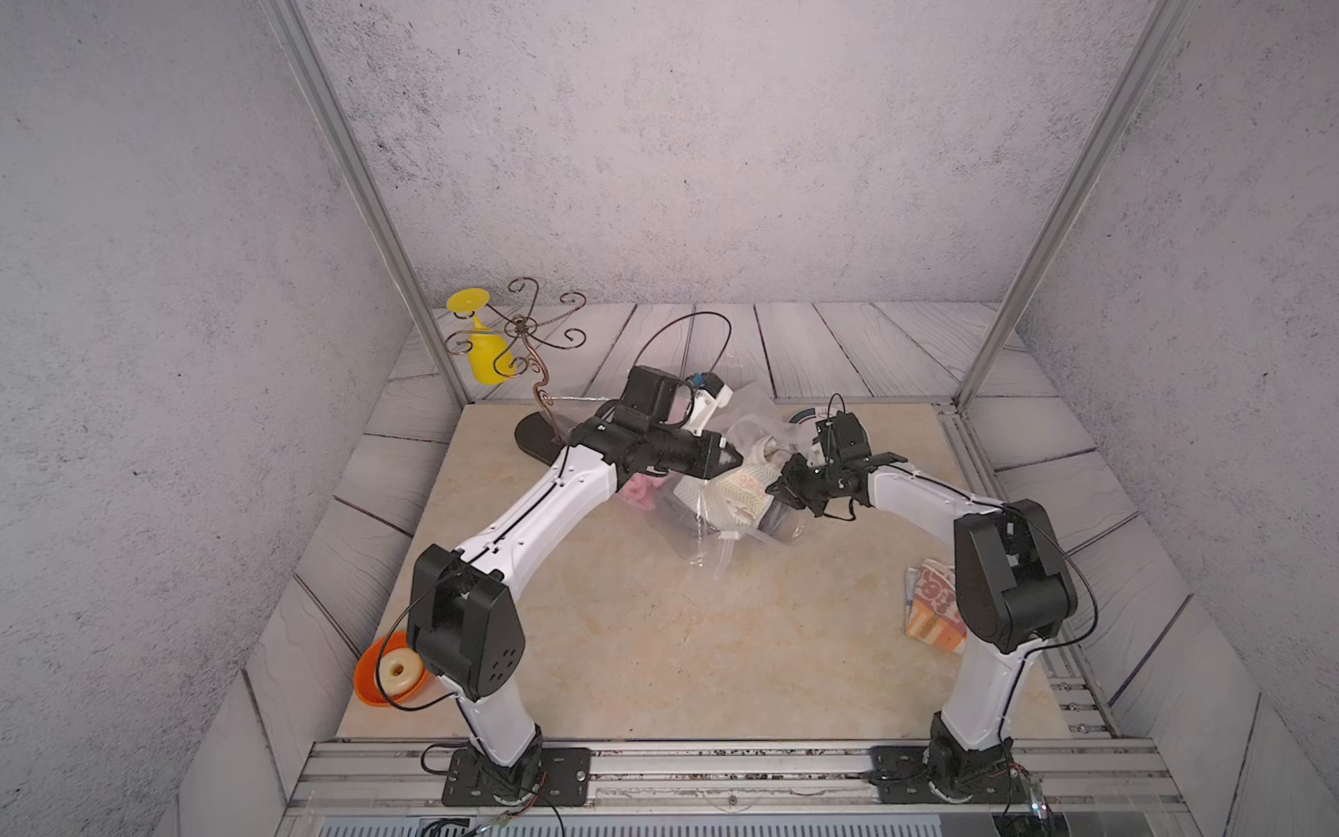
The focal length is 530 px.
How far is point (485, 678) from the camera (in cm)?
46.7
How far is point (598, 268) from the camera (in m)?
1.022
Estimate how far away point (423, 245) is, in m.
0.975
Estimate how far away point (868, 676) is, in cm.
84.0
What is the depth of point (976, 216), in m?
0.946
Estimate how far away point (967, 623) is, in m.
0.546
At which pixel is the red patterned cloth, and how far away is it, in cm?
(932, 615), 87.2 cm
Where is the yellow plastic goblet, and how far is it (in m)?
(492, 359), 0.850 m
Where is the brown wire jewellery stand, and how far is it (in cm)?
(516, 358), 85.7 cm
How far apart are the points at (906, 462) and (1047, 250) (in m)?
0.572
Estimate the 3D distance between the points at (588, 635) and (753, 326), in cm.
69.3
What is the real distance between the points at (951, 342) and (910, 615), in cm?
61.3
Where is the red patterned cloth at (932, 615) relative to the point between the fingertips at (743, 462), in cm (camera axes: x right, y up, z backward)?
32.1, -25.7, -8.2
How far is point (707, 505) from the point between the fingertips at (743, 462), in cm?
9.6
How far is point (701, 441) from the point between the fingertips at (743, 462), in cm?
10.3
